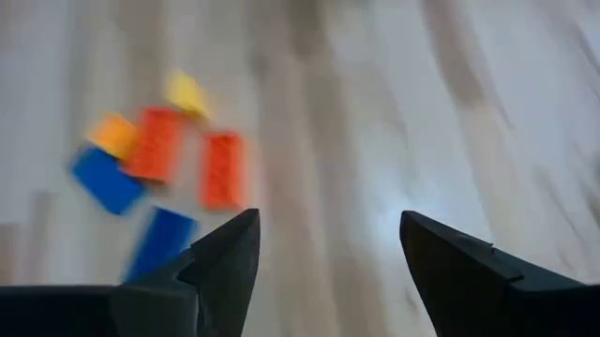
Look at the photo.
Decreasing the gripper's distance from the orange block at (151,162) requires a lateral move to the left.
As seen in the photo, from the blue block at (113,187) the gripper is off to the right.
